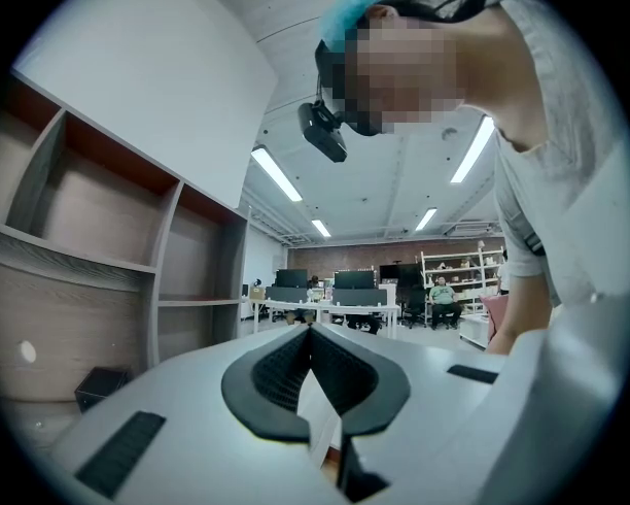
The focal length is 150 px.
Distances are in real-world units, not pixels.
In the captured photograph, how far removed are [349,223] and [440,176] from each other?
100.55 inches

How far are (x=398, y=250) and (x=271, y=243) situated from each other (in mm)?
4132

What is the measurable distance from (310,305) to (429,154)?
2.965 m

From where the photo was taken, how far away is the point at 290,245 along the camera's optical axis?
17.192 feet

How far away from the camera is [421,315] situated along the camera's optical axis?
3.557 m

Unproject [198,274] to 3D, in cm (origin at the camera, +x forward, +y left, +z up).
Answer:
(43.0, 38.1, -7.5)

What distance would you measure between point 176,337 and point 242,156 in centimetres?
81.3

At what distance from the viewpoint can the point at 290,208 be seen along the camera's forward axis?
3649mm

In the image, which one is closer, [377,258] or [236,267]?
[236,267]

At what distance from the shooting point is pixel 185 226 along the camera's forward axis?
392 mm

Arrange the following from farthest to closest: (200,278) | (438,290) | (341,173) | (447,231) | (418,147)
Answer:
(447,231) → (438,290) → (341,173) → (418,147) → (200,278)

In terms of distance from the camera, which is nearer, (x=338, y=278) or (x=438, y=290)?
(x=338, y=278)

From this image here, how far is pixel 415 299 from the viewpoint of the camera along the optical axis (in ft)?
11.982

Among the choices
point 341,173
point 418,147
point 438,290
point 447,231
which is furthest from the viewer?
point 447,231

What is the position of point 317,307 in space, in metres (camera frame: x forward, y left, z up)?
(2.306, -0.042, -0.846)

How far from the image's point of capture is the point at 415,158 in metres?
1.916

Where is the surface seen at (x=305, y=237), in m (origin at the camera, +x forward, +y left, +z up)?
(4.958, 0.315, 0.485)

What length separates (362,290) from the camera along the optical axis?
2.190m

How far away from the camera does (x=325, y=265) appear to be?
4997mm

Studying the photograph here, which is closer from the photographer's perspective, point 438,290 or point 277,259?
point 438,290

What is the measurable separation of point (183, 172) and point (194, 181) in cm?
4.9

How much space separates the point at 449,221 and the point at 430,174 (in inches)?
101.81

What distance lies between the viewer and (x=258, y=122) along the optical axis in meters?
0.761
